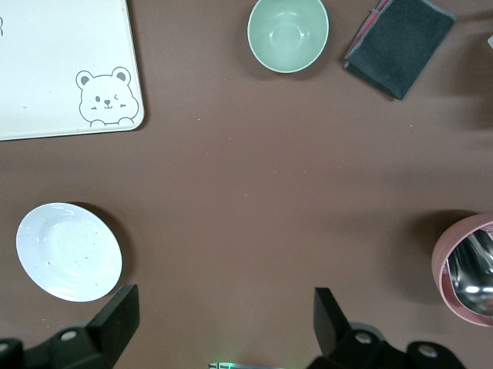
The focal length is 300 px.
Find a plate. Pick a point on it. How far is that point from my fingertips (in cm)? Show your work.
Where the fingertips would meet: at (228, 294), depth ≈ 16.4 cm
Plate: at (69, 253), depth ≈ 63.5 cm
Forward = object depth - fingertip depth = 63.5 - 16.4 = 47.1 cm
Right of the fingertips ≈ -37.3 cm
Down from the fingertips ≈ 8.6 cm
Straight-line distance = √(forward² + right² + down²) = √(47.1² + (-37.3)² + 8.6²) = 60.7 cm
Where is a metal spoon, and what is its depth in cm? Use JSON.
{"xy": [470, 261], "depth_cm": 50.8}
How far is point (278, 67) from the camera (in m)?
0.484
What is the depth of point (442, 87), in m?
0.493
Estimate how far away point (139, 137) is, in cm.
56.1
